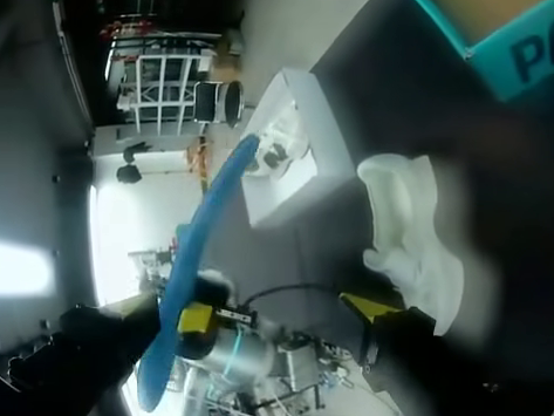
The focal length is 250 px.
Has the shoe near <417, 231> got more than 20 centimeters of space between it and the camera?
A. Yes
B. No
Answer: A
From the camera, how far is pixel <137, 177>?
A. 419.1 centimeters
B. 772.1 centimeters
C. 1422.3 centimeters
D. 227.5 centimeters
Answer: A
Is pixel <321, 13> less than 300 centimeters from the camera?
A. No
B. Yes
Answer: B
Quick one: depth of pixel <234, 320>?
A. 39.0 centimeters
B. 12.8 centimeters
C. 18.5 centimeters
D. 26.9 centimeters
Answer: D
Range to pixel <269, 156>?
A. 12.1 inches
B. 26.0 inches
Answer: B
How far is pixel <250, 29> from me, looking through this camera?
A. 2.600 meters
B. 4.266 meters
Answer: A
